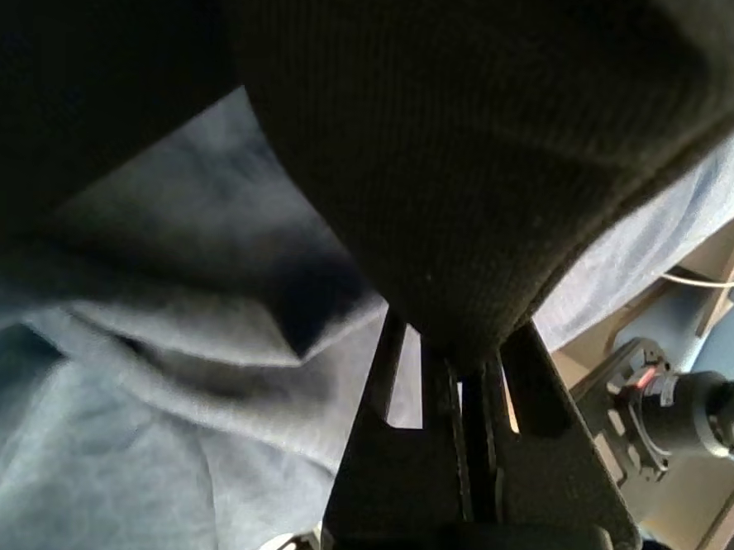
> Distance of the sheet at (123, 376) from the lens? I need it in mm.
117
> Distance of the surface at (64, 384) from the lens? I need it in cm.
11.2
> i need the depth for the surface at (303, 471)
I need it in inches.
7.4
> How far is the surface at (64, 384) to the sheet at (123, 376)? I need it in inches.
0.4
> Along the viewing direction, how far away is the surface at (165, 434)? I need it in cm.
13.5
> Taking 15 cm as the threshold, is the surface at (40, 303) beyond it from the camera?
Nope
